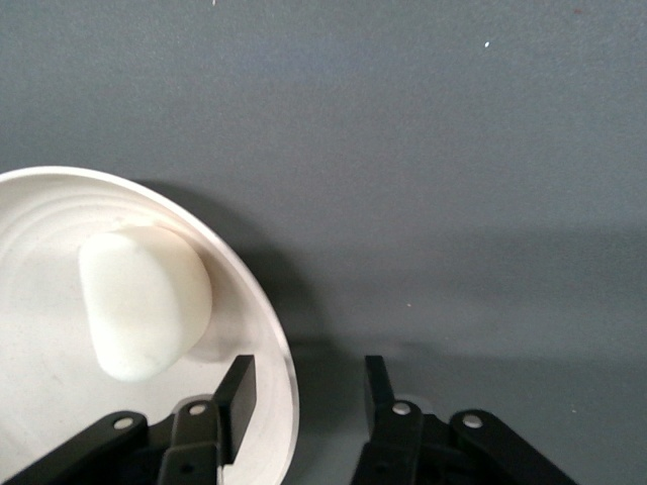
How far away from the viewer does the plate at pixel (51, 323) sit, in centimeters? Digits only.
20.2

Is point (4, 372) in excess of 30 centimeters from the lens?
no

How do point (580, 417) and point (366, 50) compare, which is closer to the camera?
point (366, 50)

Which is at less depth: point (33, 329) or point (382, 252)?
point (382, 252)

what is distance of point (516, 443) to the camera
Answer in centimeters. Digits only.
9.7

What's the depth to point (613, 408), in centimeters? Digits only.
17.5

